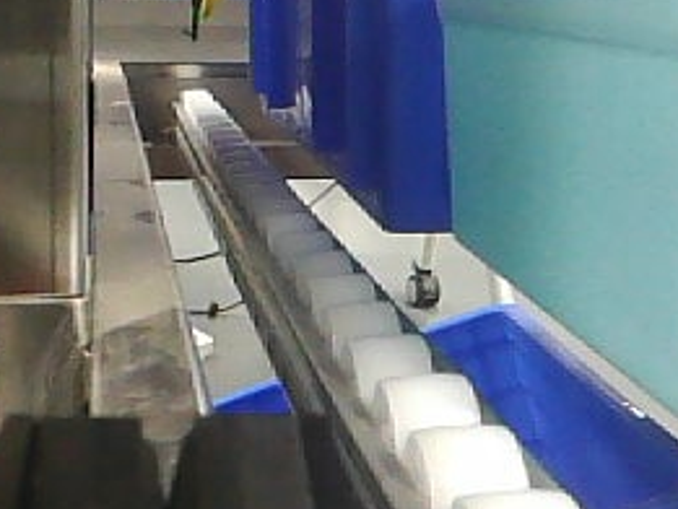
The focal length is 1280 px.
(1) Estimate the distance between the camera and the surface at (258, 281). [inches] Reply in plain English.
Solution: Depth: 22.2 inches.
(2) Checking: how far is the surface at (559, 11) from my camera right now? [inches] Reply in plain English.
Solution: It's roughly 14.6 inches from the lens.
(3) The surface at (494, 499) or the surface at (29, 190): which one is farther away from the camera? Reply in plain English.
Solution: The surface at (494, 499) is more distant.
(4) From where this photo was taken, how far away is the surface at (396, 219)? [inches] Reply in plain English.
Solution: About 21.9 inches.
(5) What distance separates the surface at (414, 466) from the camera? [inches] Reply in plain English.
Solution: Approximately 13.0 inches.
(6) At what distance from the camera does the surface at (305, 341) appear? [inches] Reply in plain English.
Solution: 18.0 inches or so.
